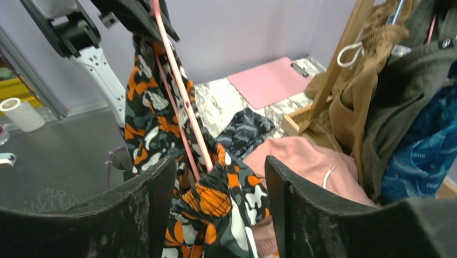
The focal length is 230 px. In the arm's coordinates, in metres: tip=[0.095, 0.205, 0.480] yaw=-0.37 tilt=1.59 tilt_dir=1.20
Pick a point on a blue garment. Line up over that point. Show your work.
Blue garment: at (424, 155)
Going straight down, the gripper lands: below the image
Error right in the image ~ 0.318 m
Error up in the image ~ 0.125 m
Image right, in the arm's axes = (cos(yaw), sin(yaw)) = (cos(-0.37), sin(-0.37)) = (0.932, -0.362)
Image up, in the arm's axes = (-sin(yaw), cos(yaw)) = (0.362, 0.932)
Move = error right * image right + error up * image up = 0.318 * (0.932, -0.362) + 0.125 * (0.362, 0.932) = (0.342, 0.001) m
Target = tip + move = (0.095, 0.205) + (0.342, 0.001) = (0.437, 0.206) m
Length of the move = sqrt(0.342**2 + 0.001**2) = 0.342 m
Lined up before the move (within 0.02 m)? 0.342 >= 0.02, so no
